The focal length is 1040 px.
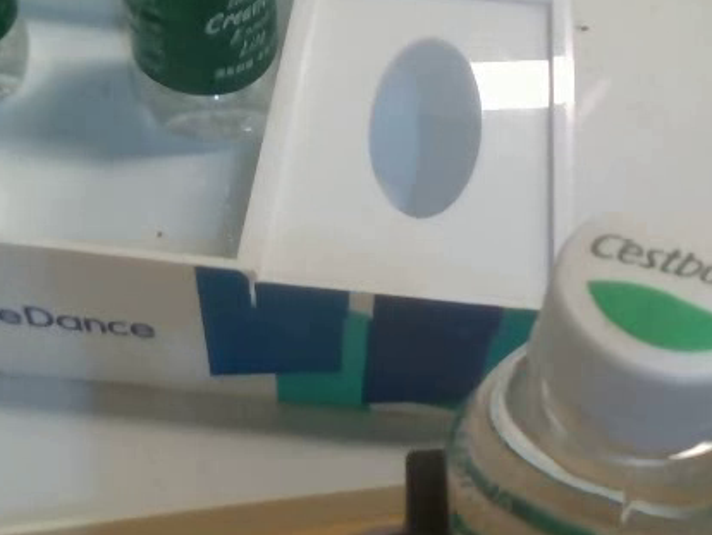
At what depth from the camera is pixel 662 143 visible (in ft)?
1.55

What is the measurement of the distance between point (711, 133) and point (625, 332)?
36.4 centimetres

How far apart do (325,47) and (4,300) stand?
14.6 centimetres

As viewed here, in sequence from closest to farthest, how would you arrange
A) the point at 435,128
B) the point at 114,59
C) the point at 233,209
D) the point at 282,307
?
the point at 282,307
the point at 435,128
the point at 233,209
the point at 114,59

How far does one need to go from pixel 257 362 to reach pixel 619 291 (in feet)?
0.74

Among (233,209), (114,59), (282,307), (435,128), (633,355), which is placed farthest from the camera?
(114,59)

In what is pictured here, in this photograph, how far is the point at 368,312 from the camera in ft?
1.09

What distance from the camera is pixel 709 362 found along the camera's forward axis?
0.14m

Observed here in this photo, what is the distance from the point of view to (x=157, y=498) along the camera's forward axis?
0.36m

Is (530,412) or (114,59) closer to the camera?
(530,412)

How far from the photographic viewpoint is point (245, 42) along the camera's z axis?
1.358 feet

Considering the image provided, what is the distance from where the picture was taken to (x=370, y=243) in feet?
1.11

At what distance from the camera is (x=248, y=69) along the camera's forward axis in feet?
1.40

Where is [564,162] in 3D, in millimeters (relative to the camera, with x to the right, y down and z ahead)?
(73, -37, 363)

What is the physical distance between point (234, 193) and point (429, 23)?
0.350 ft

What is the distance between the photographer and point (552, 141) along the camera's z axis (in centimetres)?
36.9

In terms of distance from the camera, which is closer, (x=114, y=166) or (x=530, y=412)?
(x=530, y=412)

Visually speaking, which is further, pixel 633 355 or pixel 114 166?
pixel 114 166

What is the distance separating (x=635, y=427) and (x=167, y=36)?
303 millimetres

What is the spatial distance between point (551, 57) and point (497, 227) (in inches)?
3.43

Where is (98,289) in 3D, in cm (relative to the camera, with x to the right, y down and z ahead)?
(-8.2, 0.7, 33.8)

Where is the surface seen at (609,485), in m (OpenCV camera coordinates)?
(0.038, 0.033, 0.154)

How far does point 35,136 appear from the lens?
450 mm
